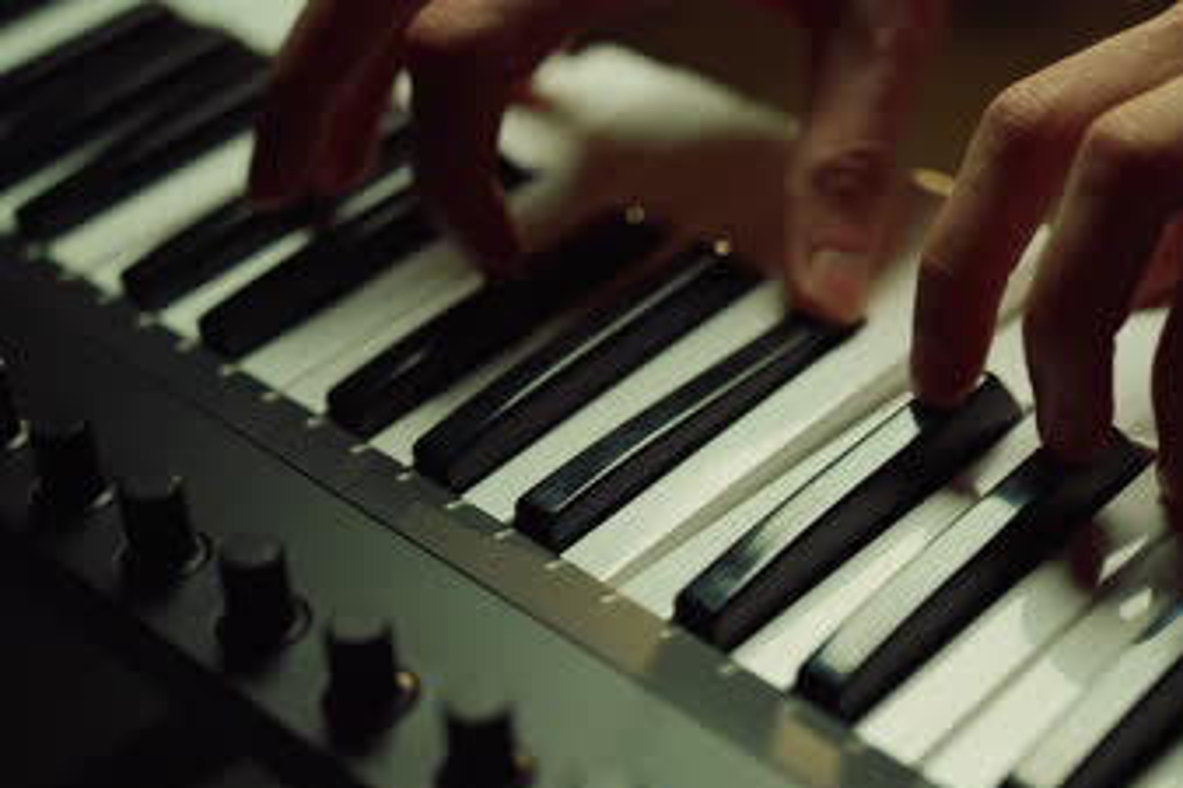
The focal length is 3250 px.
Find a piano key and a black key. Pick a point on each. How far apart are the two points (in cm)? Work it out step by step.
Piano key: at (1114, 537), depth ≈ 64.5 cm
Black key: at (964, 576), depth ≈ 63.1 cm
Gap in the image plane ≈ 3.1 cm
Depth gap = 64.5 − 63.1 = 1.4 cm
Total distance = √(gap in the image plane² + depth gap²) = √(3.1² + 1.4²) = 3.4 cm
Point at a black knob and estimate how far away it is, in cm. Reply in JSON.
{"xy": [481, 754], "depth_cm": 58.4}
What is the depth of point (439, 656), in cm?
62.2
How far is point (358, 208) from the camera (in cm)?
77.7
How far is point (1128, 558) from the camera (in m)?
0.639
